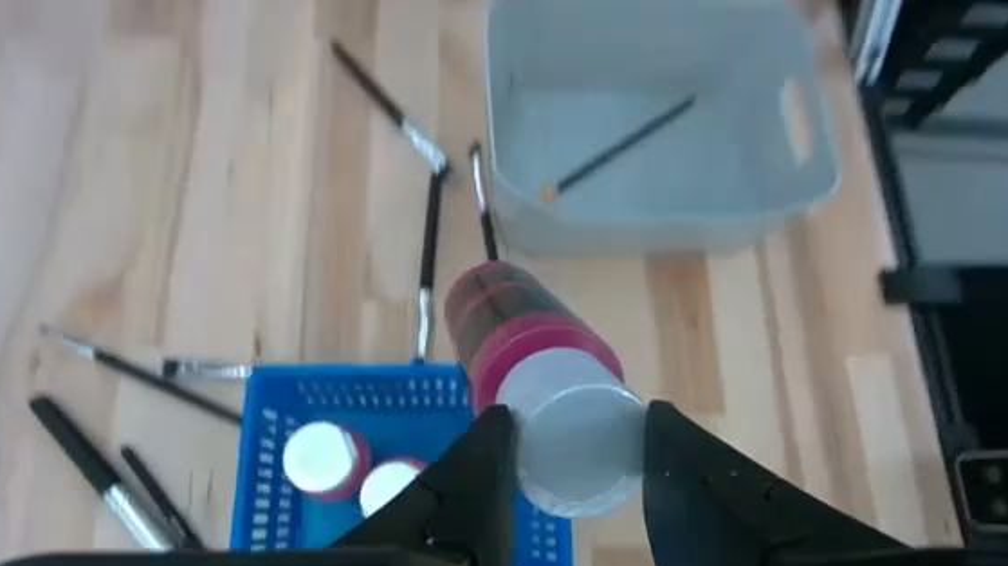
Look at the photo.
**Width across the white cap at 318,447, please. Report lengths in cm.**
2.8 centimetres.

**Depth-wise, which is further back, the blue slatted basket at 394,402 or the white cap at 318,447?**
The blue slatted basket.

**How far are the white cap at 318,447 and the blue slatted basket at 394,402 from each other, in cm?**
9.3 centimetres.

